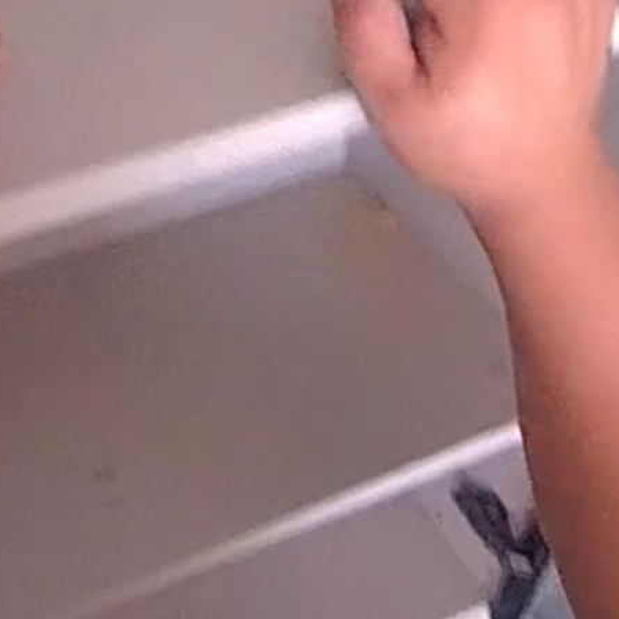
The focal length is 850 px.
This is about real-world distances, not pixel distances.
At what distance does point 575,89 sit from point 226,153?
0.135 m

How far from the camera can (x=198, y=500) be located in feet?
2.674

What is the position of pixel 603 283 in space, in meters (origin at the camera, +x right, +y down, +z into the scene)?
(0.113, -0.010, 0.366)

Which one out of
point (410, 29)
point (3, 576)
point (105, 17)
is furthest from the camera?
point (3, 576)

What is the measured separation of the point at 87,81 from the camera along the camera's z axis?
644mm

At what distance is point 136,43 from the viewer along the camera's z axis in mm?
649

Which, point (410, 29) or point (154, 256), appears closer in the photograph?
point (410, 29)

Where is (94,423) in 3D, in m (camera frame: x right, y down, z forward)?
(-0.201, 0.107, 0.777)

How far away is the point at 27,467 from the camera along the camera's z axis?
2.443 ft

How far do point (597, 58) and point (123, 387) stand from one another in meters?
0.537

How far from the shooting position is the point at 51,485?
2.481ft

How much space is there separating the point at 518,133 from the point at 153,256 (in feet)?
1.589

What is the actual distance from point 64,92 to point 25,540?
39.8 cm

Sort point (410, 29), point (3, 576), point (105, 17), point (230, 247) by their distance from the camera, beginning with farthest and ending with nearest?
point (230, 247)
point (3, 576)
point (105, 17)
point (410, 29)

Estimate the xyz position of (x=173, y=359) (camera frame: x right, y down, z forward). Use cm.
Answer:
(-13.0, 4.8, 80.7)

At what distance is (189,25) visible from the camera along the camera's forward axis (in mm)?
657

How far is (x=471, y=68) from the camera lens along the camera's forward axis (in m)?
0.339

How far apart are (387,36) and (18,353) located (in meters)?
0.509

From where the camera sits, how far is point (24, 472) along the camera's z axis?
74.3cm

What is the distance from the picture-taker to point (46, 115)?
0.635 meters

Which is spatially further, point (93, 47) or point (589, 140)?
point (93, 47)

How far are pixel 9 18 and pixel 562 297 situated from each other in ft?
1.443

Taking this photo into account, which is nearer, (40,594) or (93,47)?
(93,47)
